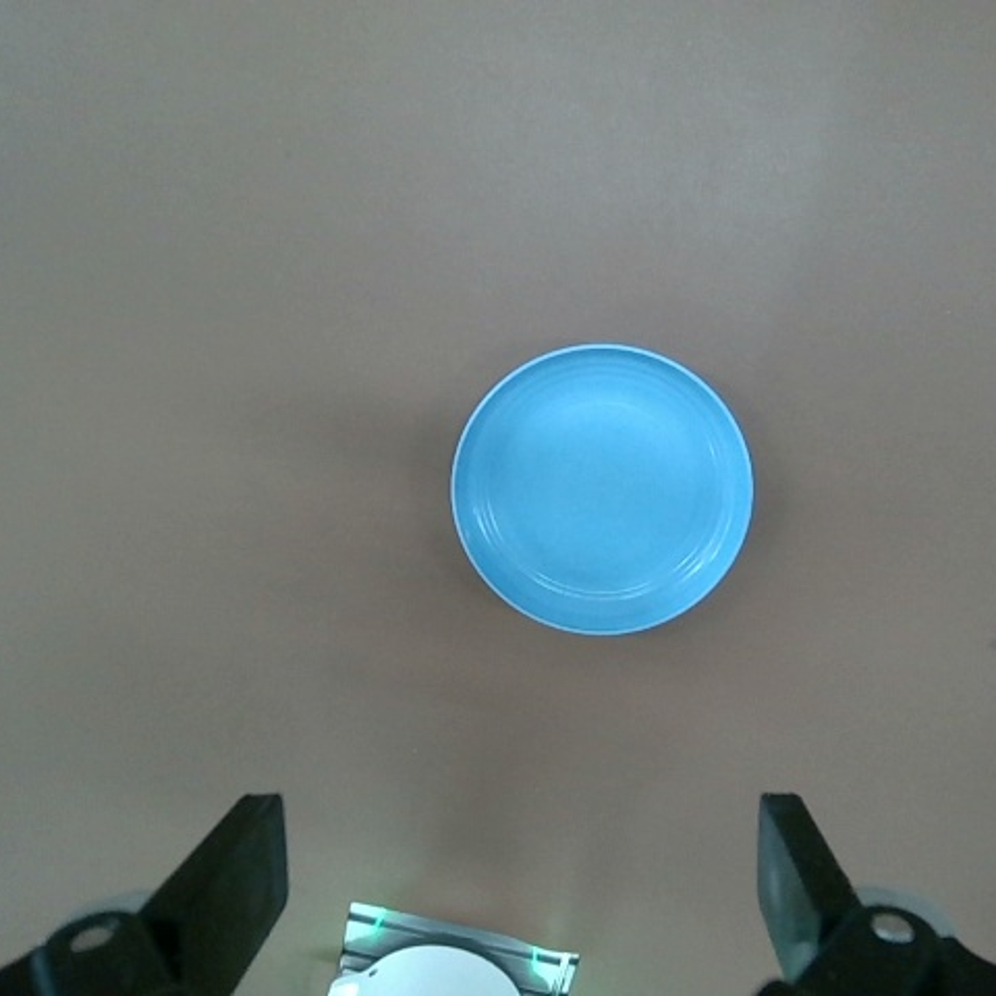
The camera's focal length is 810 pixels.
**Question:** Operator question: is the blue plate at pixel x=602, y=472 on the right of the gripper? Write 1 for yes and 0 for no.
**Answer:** 1

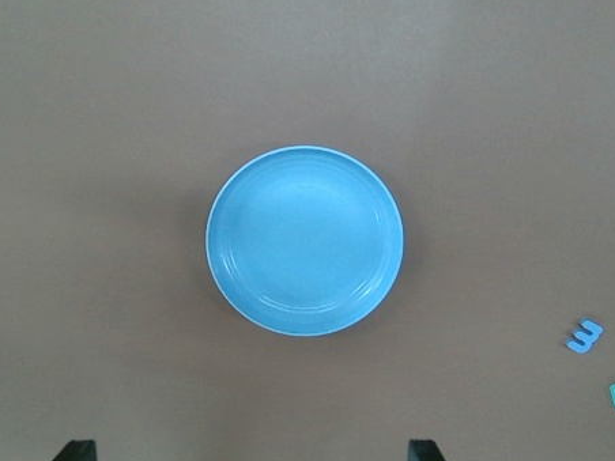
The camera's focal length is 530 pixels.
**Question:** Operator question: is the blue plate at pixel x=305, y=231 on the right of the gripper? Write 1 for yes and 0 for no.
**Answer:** 1

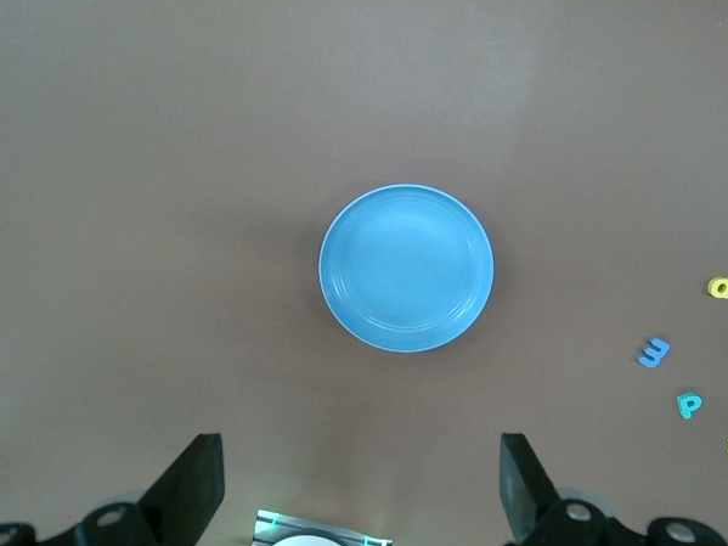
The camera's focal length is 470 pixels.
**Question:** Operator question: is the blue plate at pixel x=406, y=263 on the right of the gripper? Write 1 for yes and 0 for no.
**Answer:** 1

